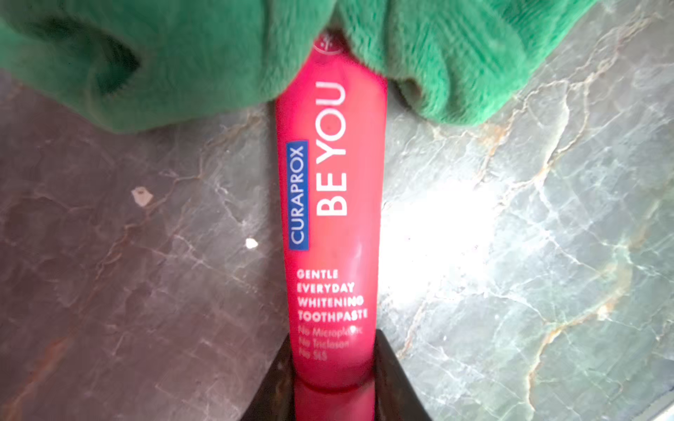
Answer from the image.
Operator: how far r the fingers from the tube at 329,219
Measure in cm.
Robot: ~5.3 centimetres
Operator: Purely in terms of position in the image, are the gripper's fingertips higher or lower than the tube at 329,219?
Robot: lower
